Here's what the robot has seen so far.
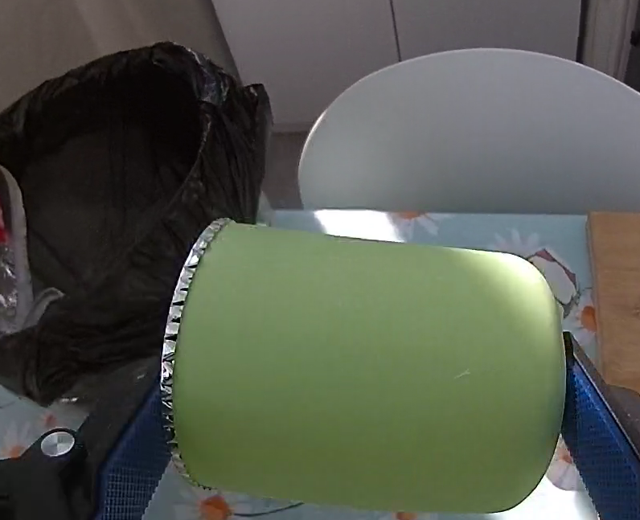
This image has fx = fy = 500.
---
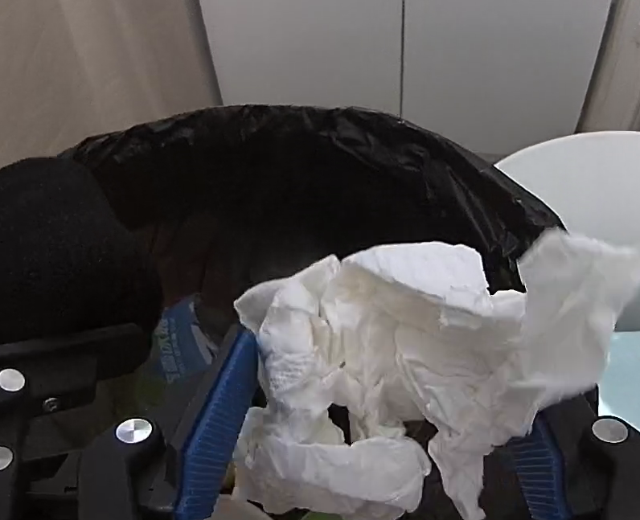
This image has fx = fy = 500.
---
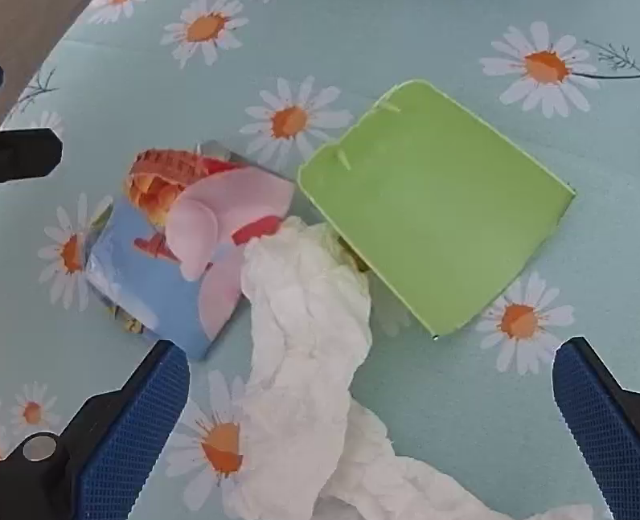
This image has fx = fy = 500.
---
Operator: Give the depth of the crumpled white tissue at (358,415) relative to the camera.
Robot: Roughly 0.167 metres
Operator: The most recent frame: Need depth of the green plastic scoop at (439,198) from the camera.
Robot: Roughly 0.183 metres
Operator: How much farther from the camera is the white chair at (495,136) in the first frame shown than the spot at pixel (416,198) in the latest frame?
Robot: 0.246 metres
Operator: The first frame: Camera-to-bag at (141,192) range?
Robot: Roughly 0.423 metres
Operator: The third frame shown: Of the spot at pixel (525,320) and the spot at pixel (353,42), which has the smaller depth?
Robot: The spot at pixel (525,320)
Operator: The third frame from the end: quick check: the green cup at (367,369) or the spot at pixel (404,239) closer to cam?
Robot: The green cup at (367,369)
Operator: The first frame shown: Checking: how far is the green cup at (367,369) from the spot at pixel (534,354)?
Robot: Roughly 0.035 metres
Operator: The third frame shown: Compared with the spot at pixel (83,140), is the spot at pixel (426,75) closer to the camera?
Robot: Yes
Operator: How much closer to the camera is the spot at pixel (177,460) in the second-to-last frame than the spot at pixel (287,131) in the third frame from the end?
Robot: 1.551 metres
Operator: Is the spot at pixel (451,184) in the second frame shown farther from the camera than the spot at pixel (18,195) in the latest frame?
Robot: No
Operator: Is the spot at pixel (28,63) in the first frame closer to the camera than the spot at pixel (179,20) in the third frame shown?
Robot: No
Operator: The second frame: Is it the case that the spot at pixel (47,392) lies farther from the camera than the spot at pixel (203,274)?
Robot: No
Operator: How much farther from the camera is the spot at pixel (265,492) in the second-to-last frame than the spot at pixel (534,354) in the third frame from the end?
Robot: 0.027 metres
